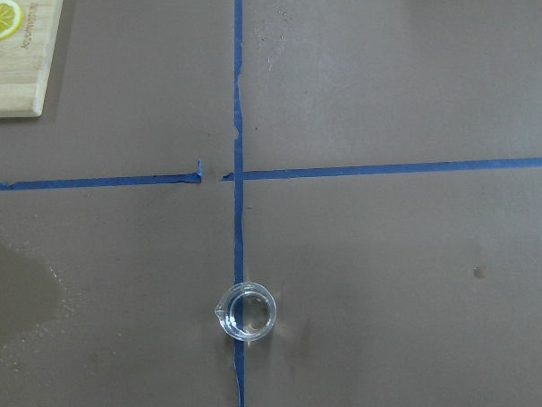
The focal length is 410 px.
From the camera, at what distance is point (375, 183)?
450 mm

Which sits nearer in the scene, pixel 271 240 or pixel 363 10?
pixel 271 240

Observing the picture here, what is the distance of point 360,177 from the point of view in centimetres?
45.3

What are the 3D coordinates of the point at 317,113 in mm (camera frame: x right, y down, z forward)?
(53, -105, 477)

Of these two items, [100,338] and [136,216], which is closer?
[100,338]

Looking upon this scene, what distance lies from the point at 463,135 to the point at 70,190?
445 mm

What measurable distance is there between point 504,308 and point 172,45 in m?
0.47

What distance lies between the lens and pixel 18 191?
18.27 inches

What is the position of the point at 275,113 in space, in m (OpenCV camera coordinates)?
(0.005, -0.105, 0.480)

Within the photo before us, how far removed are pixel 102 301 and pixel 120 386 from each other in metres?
0.09

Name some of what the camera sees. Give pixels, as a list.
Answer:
- glass beaker (245, 313)

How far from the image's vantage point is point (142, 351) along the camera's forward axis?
410 mm

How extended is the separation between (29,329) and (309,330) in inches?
11.21

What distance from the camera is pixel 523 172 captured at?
448 mm

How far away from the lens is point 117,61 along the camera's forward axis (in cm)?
50.9

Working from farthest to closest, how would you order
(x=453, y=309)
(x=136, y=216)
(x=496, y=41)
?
(x=496, y=41) > (x=136, y=216) > (x=453, y=309)

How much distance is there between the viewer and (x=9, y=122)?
491mm

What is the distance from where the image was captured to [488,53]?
0.49 m
